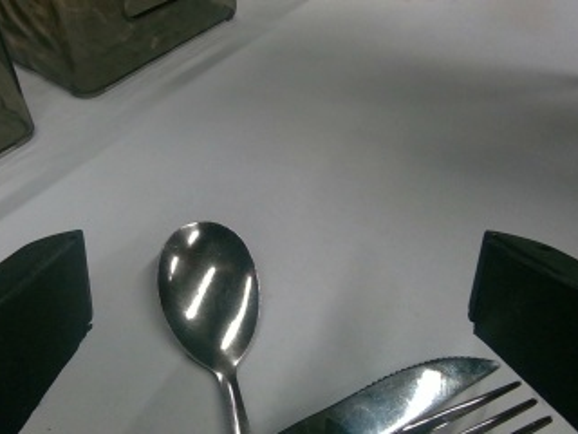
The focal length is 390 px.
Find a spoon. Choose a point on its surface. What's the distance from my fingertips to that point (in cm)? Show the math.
Where the fingertips would meet: pixel (277, 243), depth ≈ 11.4 cm
Spoon: pixel (208, 275), depth ≈ 13.8 cm
Ahead = object depth - fingertip depth = 13.8 - 11.4 = 2.4 cm
Right of the fingertips ≈ -2.2 cm
Down from the fingertips ≈ 1.3 cm
Straight-line distance = √(ahead² + right² + down²) = √(2.4² + (-2.2)² + 1.3²) = 3.5 cm
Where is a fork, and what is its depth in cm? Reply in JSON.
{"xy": [463, 409], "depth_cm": 12.5}
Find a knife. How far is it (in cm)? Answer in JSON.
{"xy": [389, 404], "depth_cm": 12.2}
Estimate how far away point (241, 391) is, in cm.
12.4
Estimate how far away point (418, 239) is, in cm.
17.3
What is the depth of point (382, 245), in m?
0.169
